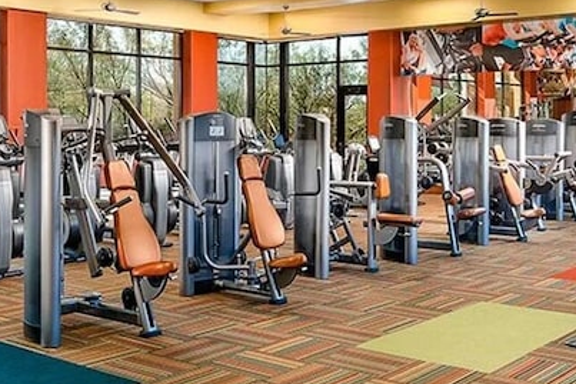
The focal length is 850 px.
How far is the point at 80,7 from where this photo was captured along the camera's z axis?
13.8m

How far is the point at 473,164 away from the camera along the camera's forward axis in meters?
9.43

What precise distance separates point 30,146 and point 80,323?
1278 mm

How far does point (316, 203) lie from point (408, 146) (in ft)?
4.59

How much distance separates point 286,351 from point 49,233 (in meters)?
1.54

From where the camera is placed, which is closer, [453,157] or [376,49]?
[453,157]

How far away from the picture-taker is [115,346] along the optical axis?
5021mm

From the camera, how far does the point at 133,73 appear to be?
50.3 ft

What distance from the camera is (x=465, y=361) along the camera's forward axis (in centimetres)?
482

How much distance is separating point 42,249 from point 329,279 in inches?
118

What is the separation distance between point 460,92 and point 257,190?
1009cm

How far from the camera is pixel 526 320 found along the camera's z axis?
5803 mm

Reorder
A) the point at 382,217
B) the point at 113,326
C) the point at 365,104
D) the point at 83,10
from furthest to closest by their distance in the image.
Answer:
the point at 365,104, the point at 83,10, the point at 382,217, the point at 113,326

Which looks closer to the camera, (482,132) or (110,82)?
(482,132)

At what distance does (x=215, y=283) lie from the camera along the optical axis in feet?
21.9

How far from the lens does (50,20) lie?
13900 millimetres

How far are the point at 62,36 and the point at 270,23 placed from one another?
4907 mm

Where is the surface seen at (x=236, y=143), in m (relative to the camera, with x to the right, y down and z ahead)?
(-0.41, -0.39, 6.73)

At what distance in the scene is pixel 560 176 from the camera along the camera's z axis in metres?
11.1

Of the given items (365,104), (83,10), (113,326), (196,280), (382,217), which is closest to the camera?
(113,326)

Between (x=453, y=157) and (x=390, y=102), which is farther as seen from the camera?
(x=390, y=102)

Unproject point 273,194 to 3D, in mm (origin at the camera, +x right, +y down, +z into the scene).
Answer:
(-165, 32, 9765)

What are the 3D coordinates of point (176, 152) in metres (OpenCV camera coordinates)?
(-1.02, -0.37, 7.75)
